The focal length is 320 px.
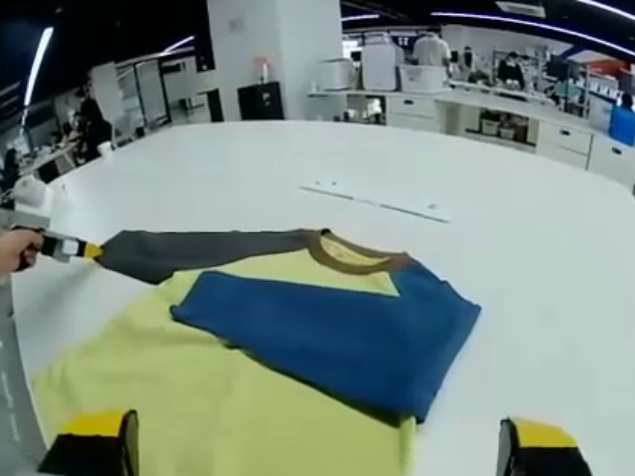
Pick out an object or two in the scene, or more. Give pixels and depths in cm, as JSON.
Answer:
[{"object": "thin white strip", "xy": [373, 197], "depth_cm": 55.5}, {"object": "white table", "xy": [569, 290], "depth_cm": 31.0}]

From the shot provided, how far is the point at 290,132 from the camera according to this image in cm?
106.5

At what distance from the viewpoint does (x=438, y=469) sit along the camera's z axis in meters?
0.172

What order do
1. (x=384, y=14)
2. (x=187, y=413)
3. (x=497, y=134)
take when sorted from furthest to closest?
(x=384, y=14) → (x=497, y=134) → (x=187, y=413)

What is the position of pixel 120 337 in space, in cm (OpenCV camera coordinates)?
(-23.0, 11.1, 30.8)

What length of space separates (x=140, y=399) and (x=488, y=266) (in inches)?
16.73

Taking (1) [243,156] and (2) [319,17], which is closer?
(1) [243,156]

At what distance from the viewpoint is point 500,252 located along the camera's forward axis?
0.391 metres

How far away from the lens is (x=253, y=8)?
2.427 meters

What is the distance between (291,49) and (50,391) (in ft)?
9.883

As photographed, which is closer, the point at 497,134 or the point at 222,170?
the point at 222,170

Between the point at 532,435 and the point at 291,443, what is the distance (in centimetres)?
18.4

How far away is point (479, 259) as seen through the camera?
0.381 metres

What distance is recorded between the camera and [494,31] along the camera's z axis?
13.631 ft

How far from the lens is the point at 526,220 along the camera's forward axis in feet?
1.493

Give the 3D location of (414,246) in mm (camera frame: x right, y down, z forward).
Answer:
(132, 10, 422)

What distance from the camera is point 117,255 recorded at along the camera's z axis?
472mm

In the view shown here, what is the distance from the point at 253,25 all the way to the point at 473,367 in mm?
3219
